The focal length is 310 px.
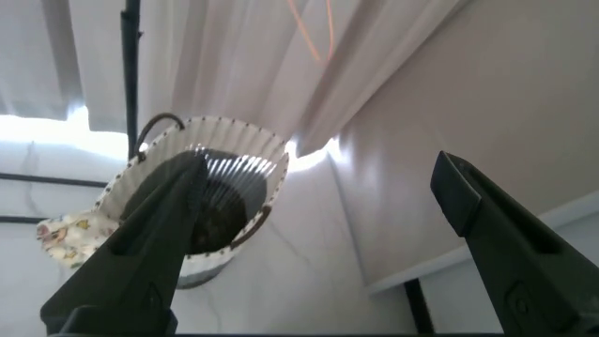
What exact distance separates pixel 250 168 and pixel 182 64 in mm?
388

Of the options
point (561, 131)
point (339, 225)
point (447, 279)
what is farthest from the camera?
point (339, 225)

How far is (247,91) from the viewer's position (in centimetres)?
108.8

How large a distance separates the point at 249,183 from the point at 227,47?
1.453 feet

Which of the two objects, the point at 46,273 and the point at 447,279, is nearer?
the point at 46,273

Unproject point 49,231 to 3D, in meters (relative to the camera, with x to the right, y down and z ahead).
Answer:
(-0.403, 0.101, 0.479)

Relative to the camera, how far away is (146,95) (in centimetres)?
101.3

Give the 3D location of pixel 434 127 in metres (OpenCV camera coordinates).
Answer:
(0.492, -0.152, 1.118)

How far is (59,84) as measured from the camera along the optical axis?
970 mm

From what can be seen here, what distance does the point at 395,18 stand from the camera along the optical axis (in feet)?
3.307

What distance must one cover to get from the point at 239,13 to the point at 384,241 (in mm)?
979

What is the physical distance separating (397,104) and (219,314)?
104.5cm

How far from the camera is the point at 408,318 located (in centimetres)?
129.2

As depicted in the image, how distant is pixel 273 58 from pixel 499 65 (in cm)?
71.2

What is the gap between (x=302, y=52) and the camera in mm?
1011

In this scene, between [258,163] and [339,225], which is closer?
[258,163]

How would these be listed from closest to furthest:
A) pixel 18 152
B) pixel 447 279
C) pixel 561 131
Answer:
pixel 561 131 → pixel 18 152 → pixel 447 279

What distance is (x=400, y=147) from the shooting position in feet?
4.065

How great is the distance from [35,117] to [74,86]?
20.0 centimetres

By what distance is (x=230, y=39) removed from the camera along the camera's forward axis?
925 millimetres

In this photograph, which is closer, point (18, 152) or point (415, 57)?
point (18, 152)

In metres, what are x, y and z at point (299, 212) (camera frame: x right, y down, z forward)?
(-0.005, 0.194, 1.343)

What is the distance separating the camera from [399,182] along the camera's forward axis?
1.219m
